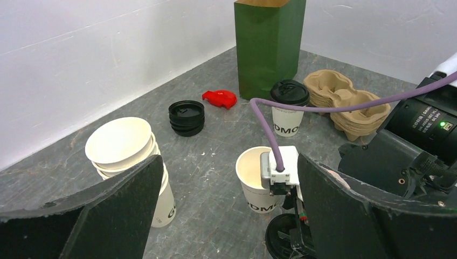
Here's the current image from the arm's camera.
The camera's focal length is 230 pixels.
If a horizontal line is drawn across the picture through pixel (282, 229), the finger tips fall above it.
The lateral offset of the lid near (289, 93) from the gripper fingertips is 13.2 cm right.
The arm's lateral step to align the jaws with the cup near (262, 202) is 5.6 cm right.
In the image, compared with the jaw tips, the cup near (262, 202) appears lower.
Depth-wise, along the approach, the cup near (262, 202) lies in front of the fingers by 7.9 cm.
